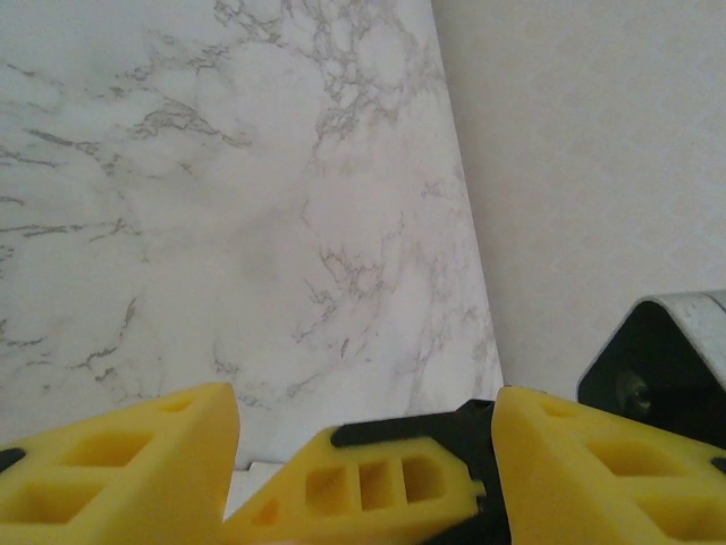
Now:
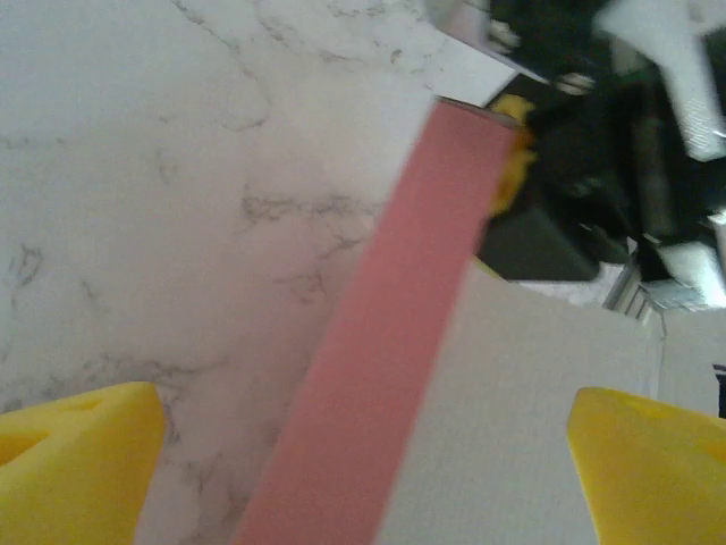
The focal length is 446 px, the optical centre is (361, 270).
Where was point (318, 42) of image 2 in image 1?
[285, 381]
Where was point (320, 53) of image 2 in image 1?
[287, 392]
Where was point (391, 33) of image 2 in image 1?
[340, 325]
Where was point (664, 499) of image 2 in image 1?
on the gripper
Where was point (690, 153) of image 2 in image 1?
out of view
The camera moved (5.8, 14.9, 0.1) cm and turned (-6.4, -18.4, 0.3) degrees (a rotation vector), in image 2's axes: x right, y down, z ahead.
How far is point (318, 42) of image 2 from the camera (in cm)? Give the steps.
In image 1: (285, 381)
Lens distortion: small
Corrected for the turn = (285, 381) rotated by (6.4, 18.4, -0.3) degrees = (430, 329)
Shift in y = 329 - 42 = 287 px
Pixels from centre = 329 - 270 = 59 px
Depth = (focal length * move down - pixels from centre * move ahead) / shift = (446 * 14.9 - 59 * 0.1) / 287 = (6645.4 - 5.9) / 287 = 6639.5 / 287 = 23.1 cm
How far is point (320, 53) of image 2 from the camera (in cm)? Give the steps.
In image 1: (287, 392)
Lens distortion: small
Corrected for the turn = (287, 392) rotated by (6.4, 18.4, -0.3) degrees = (432, 339)
Shift in y = 339 - 53 = 286 px
Pixels from centre = 339 - 270 = 69 px
Depth = (focal length * move down - pixels from centre * move ahead) / shift = (446 * 14.9 - 69 * 0.1) / 286 = (6645.4 - 6.9) / 286 = 6638.5 / 286 = 23.2 cm
